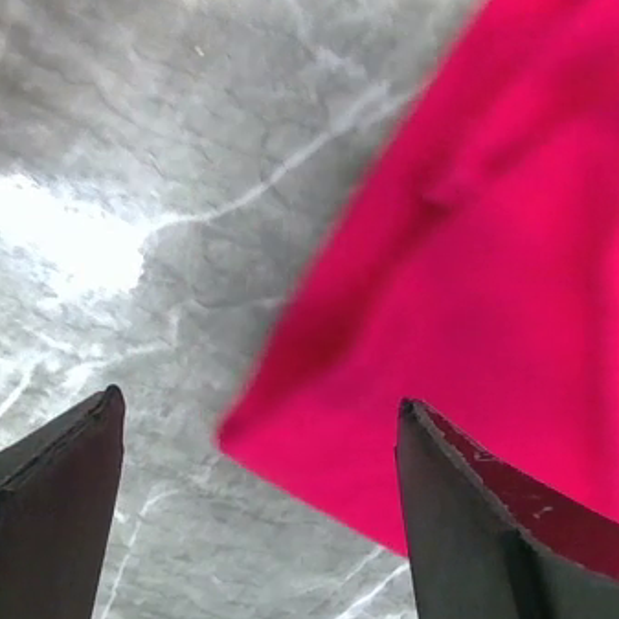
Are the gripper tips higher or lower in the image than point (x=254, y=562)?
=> higher
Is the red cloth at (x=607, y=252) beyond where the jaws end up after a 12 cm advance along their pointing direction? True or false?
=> false
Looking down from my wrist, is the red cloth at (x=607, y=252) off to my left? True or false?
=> false
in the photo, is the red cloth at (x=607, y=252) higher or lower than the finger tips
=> higher
